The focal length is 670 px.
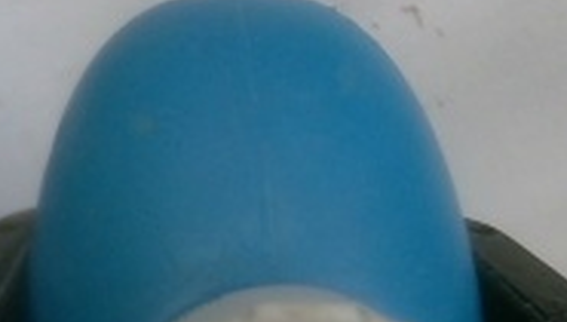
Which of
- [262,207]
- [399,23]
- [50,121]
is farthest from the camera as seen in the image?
[399,23]

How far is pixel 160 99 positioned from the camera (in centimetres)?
8.6

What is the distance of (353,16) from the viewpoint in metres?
0.41

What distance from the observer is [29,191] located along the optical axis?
37.5cm

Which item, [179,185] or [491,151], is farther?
[491,151]

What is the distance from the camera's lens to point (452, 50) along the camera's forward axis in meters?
0.42

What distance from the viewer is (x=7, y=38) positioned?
37.7cm

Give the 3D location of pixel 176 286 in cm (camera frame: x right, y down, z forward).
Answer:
(-1.2, 1.4, 7.2)

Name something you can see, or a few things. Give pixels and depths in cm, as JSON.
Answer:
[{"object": "blue bottle", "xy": [243, 219], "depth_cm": 7.6}]

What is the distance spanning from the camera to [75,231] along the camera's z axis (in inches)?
3.14

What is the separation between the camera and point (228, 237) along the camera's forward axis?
74mm

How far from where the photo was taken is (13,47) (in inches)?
14.86

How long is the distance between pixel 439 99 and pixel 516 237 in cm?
9.4

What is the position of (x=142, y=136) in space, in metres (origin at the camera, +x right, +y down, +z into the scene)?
(-0.018, -0.003, 0.083)

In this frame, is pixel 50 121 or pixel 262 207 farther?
pixel 50 121

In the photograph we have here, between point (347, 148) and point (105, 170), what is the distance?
0.03m

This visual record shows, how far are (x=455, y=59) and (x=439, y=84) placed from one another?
1.7 cm

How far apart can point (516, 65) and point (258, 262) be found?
383mm
